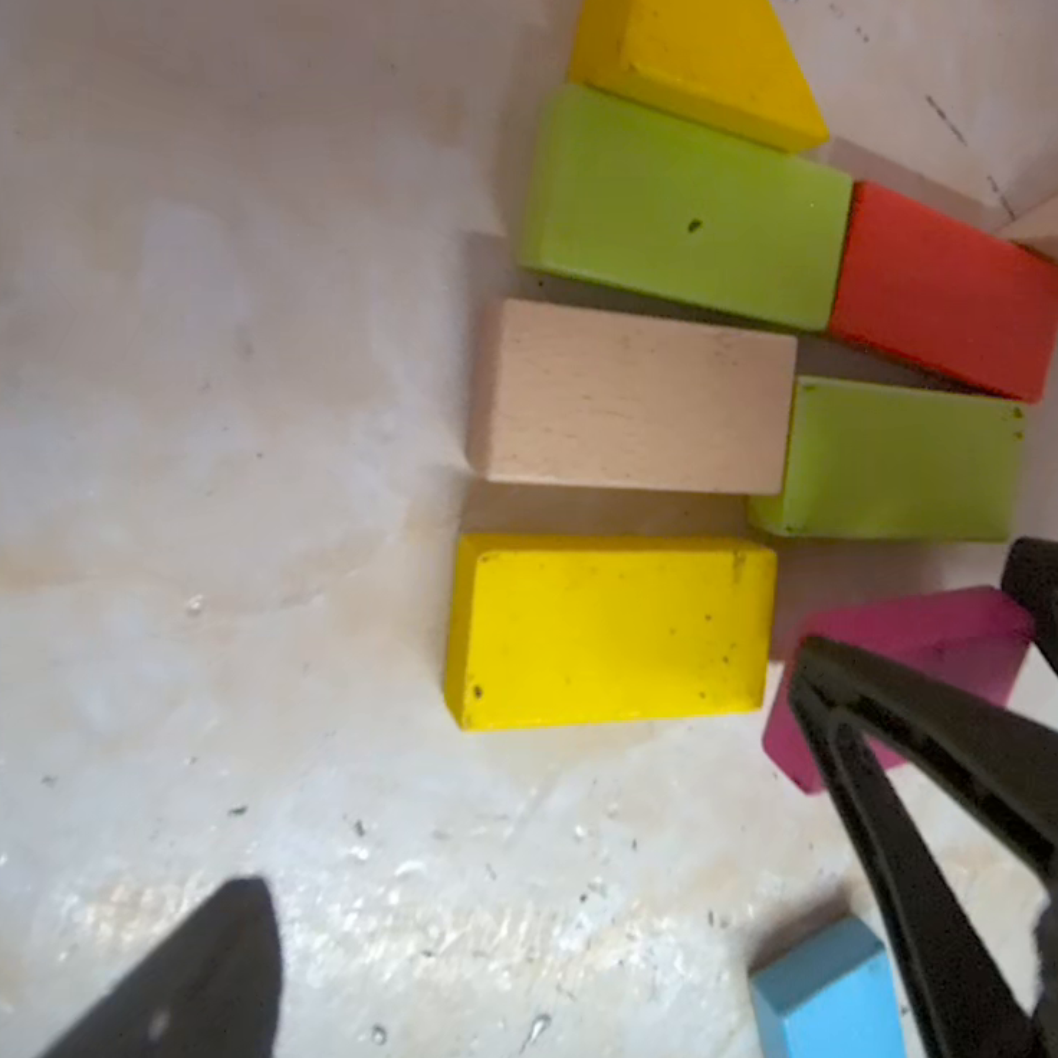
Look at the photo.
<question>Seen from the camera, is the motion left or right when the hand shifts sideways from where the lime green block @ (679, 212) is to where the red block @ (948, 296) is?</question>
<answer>right</answer>
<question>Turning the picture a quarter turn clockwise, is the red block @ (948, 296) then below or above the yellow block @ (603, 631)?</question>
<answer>below</answer>
